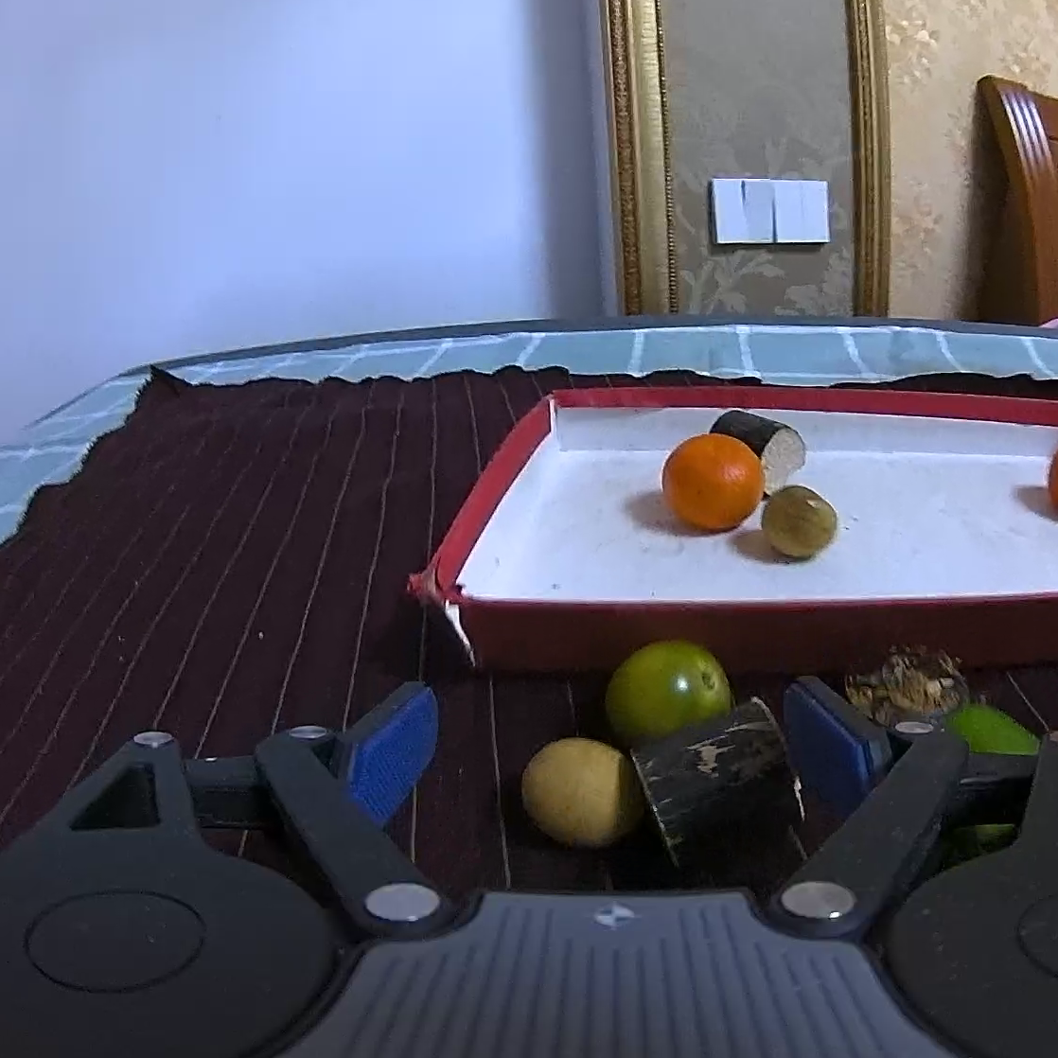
**Teleop here, how wide is the small fruit at pixel column 711, row 477 so I can set the jaws?
(A) 4.2cm (B) 12.0cm (C) 2.5cm (D) 7.1cm**
A

**Tell me: the tray or the yellowish fruit at pixel column 579, row 788, which is nearer the camera?
(A) the yellowish fruit (B) the tray**
A

**distance from camera to the green fruit at pixel column 668, row 686?
(A) 30.3cm (B) 18.2cm (C) 50.3cm (D) 11.0cm**
B

**Camera distance of the small fruit at pixel column 711, row 477?
(A) 6.8cm (B) 29.1cm (C) 14.1cm (D) 60.3cm**
B

